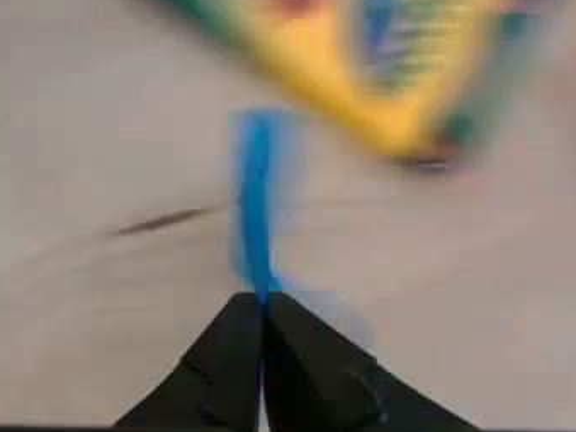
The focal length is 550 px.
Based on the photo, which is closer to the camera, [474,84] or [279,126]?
[279,126]

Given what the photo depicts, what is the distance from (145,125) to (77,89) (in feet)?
0.067

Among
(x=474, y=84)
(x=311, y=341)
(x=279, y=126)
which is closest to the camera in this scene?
(x=311, y=341)

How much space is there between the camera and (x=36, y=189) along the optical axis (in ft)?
0.441

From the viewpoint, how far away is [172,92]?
0.149 metres

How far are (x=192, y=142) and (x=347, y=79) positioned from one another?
0.153 feet

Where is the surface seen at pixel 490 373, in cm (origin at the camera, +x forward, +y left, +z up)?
(17.2, -5.9, -4.6)

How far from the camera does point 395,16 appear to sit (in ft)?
0.542

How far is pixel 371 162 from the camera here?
16.7cm

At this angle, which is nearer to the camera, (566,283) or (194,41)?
(194,41)

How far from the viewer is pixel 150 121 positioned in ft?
0.481

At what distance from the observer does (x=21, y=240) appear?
132 mm

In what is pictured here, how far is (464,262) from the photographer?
0.173m

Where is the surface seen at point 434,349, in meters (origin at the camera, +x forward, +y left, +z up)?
(0.167, -0.041, -0.039)

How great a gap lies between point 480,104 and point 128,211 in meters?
0.113

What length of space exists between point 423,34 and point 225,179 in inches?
2.87

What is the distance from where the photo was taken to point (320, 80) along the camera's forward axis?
0.507ft

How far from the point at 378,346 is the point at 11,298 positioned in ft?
0.330

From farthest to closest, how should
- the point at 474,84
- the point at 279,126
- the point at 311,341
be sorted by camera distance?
the point at 474,84
the point at 279,126
the point at 311,341

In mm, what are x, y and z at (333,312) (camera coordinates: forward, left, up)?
(158, -12, -27)

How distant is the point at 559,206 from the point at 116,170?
138 millimetres

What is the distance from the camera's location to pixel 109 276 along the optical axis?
0.138 m
